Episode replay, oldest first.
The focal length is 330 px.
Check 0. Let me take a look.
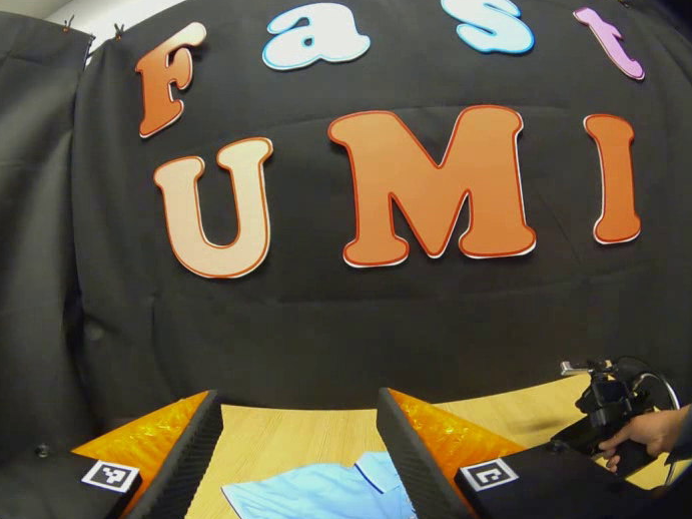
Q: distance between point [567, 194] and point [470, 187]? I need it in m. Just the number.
0.215
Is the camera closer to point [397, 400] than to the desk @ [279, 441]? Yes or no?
Yes
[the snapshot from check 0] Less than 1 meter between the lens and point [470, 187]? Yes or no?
Yes
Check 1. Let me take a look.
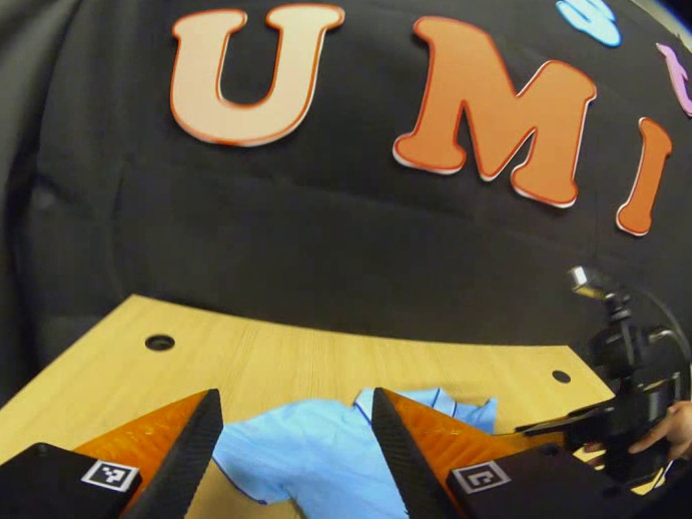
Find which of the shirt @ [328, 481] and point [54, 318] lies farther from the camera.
point [54, 318]
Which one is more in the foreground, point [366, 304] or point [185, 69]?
point [185, 69]
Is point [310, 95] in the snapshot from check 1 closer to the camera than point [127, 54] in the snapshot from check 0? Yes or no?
Yes
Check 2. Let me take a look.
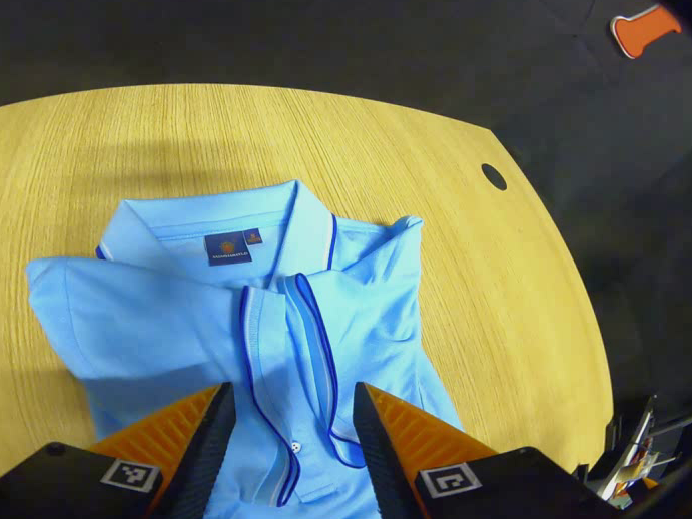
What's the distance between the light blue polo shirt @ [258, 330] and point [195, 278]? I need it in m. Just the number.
0.059
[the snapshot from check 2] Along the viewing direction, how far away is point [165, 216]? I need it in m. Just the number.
0.199
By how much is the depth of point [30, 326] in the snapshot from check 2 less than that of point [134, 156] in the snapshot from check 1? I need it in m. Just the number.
0.373
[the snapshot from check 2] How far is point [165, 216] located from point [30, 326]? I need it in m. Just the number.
0.133
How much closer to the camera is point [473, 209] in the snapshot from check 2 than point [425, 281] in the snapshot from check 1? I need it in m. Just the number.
0.239
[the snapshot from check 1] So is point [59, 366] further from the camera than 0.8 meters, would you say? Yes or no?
No
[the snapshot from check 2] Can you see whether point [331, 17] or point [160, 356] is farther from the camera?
point [331, 17]
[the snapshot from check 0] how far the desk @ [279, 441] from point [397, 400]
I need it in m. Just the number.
0.588
